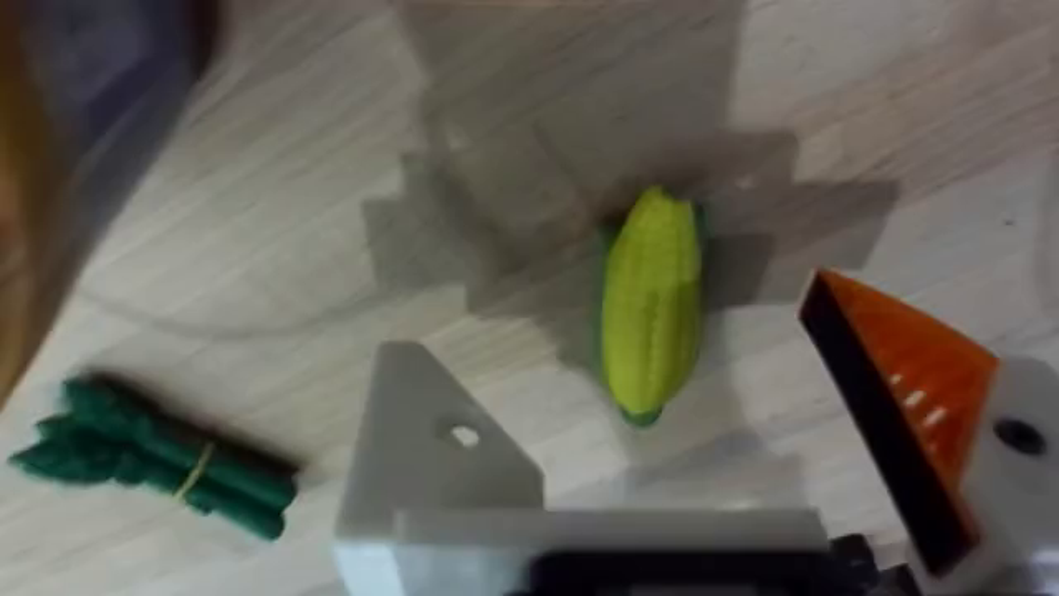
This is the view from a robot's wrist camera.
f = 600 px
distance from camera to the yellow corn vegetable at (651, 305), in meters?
0.186 meters
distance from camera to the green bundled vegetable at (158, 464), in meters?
0.220 meters
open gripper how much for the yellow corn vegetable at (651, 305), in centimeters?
3.2 centimeters
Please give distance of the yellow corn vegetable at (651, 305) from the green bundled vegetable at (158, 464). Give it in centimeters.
18.6 centimeters
